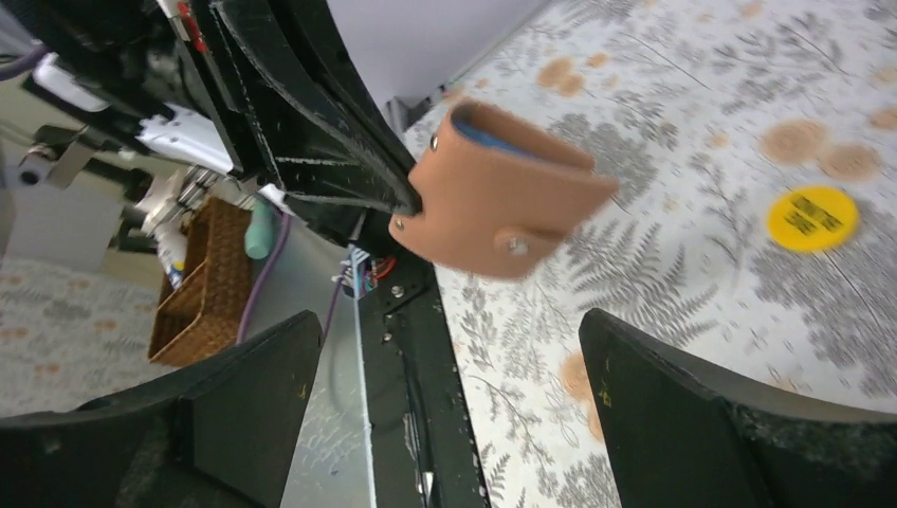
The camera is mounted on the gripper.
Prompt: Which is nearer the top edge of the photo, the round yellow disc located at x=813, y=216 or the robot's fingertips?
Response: the round yellow disc located at x=813, y=216

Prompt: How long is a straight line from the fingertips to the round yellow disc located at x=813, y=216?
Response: 0.300 metres

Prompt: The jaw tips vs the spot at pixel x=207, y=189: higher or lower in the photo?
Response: lower

